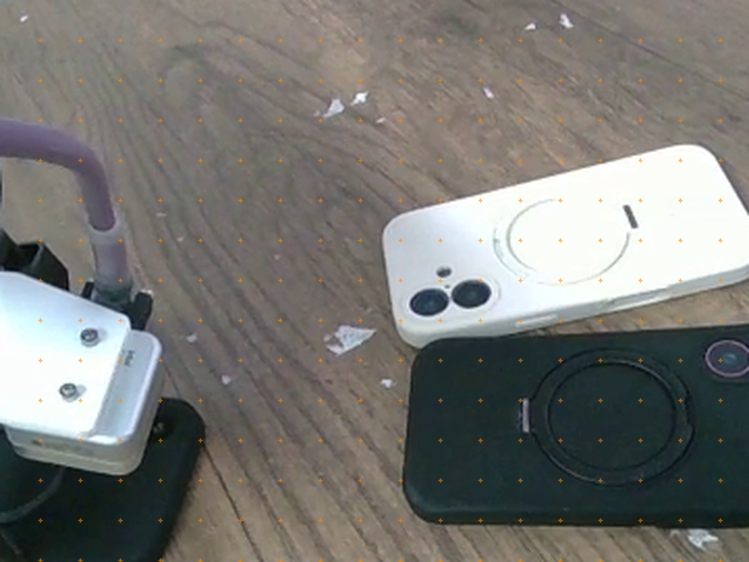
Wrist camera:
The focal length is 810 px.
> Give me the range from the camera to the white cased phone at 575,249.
about 13.3 in
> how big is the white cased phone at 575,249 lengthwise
about 5.9 in
